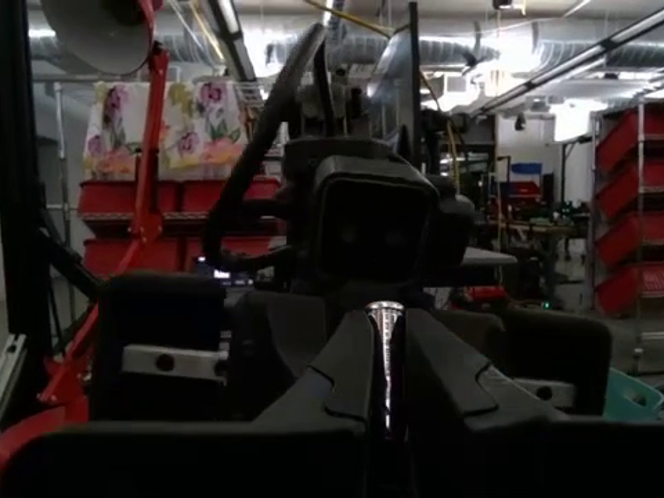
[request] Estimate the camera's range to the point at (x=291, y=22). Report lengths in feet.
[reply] 13.5 ft
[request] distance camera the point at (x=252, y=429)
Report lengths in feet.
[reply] 0.1 ft
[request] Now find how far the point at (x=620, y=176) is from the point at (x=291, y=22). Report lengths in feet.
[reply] 9.9 ft
